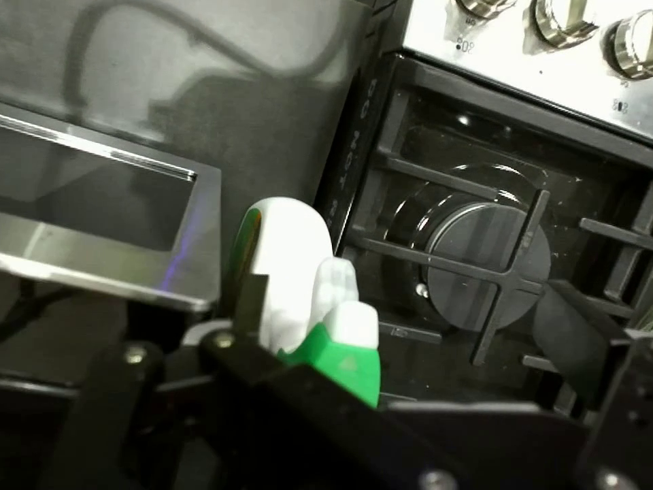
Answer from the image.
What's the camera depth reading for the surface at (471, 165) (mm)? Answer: 434
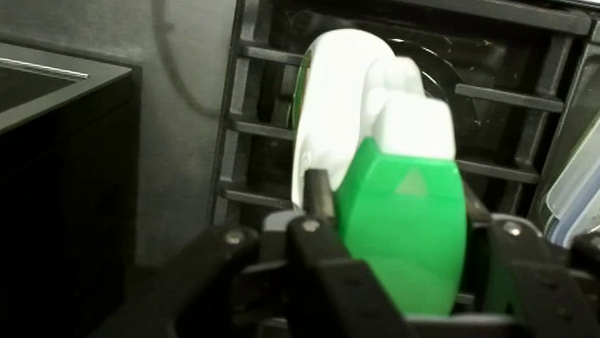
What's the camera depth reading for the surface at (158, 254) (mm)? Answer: 563
